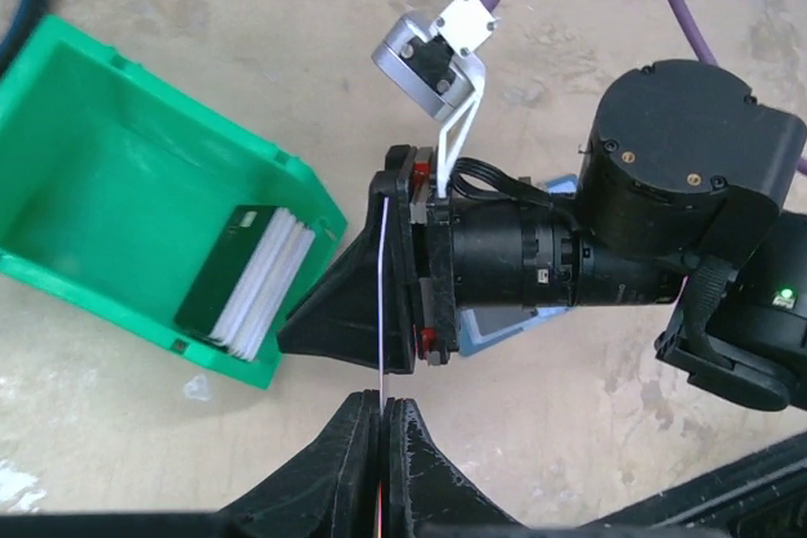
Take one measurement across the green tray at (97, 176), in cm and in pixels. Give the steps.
Real size ≈ 12.0 cm
Edge pixels: (83, 308), (189, 97)
Apparent size = √((189 − 83)² + (308 − 97)²) = 236 px
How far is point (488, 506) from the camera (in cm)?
7.6
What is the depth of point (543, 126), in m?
0.46
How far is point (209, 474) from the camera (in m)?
0.35
